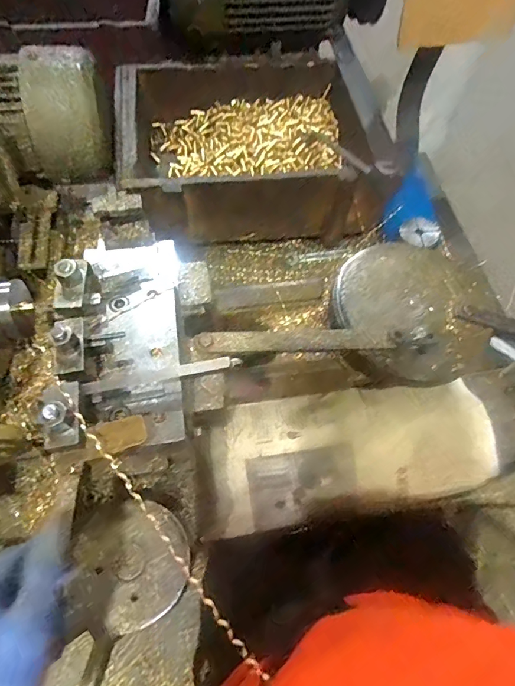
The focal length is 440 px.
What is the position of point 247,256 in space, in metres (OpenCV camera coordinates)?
(-0.018, -0.148, 0.750)

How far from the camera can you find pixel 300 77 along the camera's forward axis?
0.79 metres

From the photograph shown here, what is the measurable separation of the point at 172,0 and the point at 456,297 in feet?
2.20

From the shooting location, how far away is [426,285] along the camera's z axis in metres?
0.54

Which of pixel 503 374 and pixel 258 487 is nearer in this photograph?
pixel 258 487

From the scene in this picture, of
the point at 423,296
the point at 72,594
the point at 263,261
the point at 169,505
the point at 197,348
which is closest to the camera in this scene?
the point at 72,594

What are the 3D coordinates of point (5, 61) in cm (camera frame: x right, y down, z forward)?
(-32.4, -36.2, 56.3)

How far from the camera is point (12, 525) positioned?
0.54m

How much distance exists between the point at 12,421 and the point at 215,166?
0.51 meters

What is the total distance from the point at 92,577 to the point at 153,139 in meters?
0.71

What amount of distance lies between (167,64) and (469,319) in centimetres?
66.4

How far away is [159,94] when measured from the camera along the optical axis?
2.584 feet

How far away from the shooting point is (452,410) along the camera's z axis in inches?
22.07

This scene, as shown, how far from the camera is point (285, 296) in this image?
1.811 ft

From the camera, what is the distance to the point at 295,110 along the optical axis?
793 millimetres

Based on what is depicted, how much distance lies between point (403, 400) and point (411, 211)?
341mm

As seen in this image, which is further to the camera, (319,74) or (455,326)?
(319,74)

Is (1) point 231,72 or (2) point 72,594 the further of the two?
(1) point 231,72

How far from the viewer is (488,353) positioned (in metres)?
0.64

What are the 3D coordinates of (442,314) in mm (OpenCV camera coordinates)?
(220, -34, 522)

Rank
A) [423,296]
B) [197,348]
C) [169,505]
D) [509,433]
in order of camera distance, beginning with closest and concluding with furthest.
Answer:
1. [169,505]
2. [197,348]
3. [423,296]
4. [509,433]

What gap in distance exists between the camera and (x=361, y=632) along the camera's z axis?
0.36 meters

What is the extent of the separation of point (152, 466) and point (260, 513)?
19.6cm
